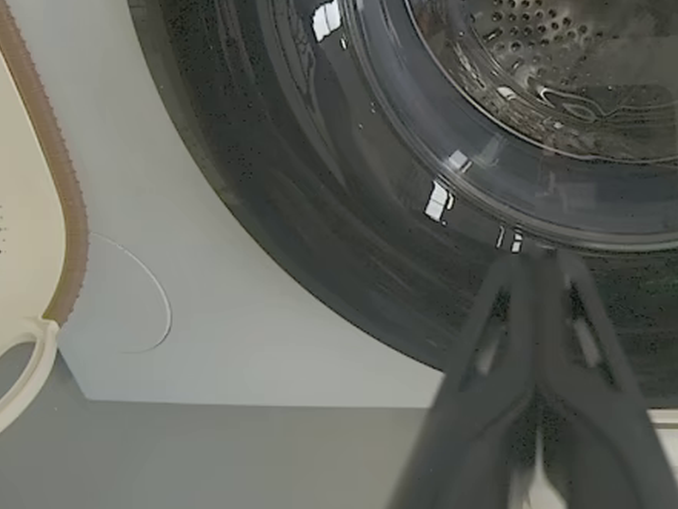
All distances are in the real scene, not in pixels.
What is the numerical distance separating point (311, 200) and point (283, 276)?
11.4cm

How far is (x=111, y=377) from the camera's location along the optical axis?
2.015 feet

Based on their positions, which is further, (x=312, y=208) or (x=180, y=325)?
(x=180, y=325)

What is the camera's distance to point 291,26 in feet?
1.203

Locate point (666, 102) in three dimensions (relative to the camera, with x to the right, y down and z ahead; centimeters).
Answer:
(16.5, -7.6, 35.8)

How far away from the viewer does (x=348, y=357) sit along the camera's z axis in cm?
52.5

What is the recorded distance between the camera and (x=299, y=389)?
1.833ft

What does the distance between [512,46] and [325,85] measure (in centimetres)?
9.9

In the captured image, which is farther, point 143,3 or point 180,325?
point 180,325

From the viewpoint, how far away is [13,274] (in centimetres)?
46.3

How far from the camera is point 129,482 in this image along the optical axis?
71.3 centimetres

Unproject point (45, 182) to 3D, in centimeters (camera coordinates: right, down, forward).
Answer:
(-15.4, -4.1, 45.9)

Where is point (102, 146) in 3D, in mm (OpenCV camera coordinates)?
(-134, -64, 484)

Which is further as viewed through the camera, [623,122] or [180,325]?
[180,325]

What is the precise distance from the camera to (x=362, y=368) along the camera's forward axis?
1.731 ft

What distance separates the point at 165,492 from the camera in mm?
759

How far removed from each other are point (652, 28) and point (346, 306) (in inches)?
8.65

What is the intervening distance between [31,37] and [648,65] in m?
0.333

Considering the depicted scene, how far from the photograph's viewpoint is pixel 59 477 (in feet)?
2.099

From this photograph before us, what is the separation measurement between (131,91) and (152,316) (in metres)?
0.169

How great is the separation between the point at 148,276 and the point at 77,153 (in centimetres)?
9.3
